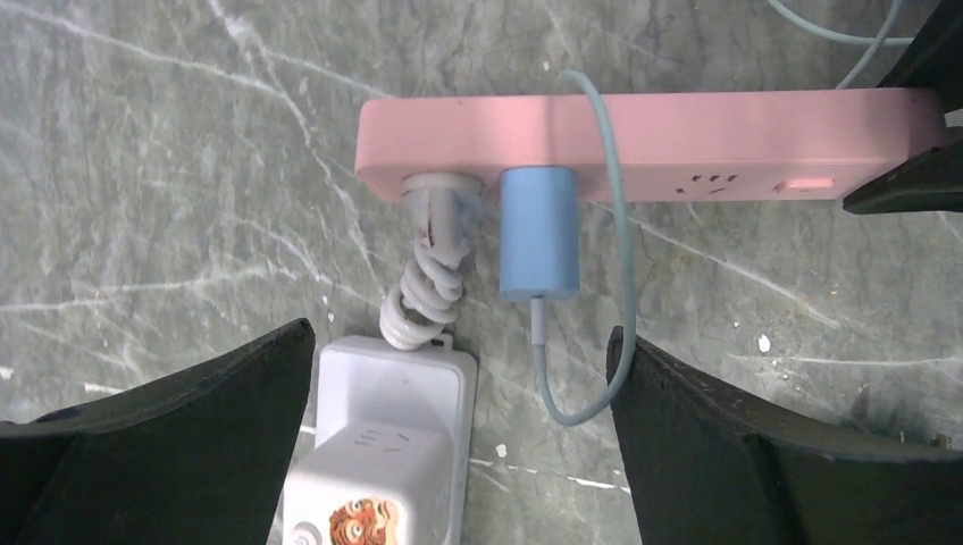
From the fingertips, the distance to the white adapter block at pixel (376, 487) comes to 3.2 in.
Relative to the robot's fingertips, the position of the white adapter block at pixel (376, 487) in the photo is lower.
